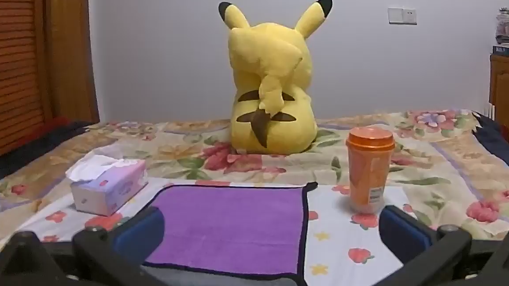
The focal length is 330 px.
Which side of the orange cup, right or left from the camera's view, can a gripper come in from sideways with no risk of bumping the yellow plush toy?
1: right 2: left
1
Which has fewer pixel columns between it and the image's right edge: the yellow plush toy or the orange cup?
1: the yellow plush toy 2: the orange cup
2
Would a gripper starting at the left edge of the image have more or less risk of hitting the tissue box at x=101, y=196 than one at the right edge?
1: less 2: more
2
To bring the camera into contact with one of the yellow plush toy or the orange cup, which needs more travel?
1: the orange cup 2: the yellow plush toy
2
